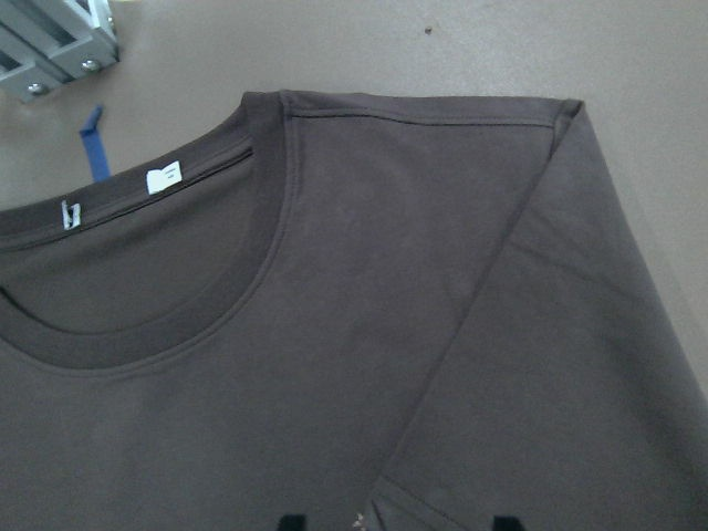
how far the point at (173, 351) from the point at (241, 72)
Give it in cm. 15 centimeters.
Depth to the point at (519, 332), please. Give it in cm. 22 centimeters.
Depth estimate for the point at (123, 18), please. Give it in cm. 28 centimeters.
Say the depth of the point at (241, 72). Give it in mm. 268 millimeters.
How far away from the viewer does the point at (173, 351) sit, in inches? 10 inches.
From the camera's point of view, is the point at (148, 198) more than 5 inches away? Yes.
